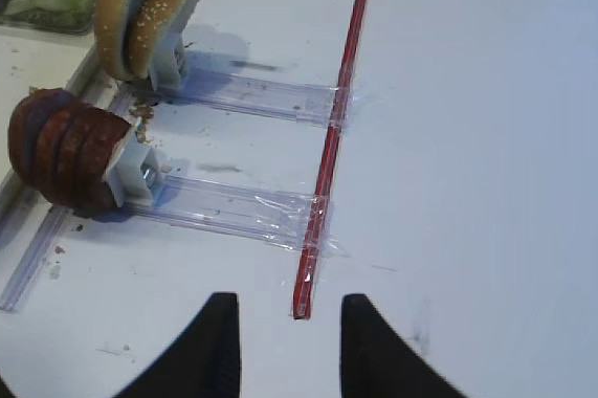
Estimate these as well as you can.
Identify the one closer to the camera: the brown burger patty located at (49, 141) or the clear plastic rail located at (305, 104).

the brown burger patty

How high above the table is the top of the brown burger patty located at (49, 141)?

0.065 meters

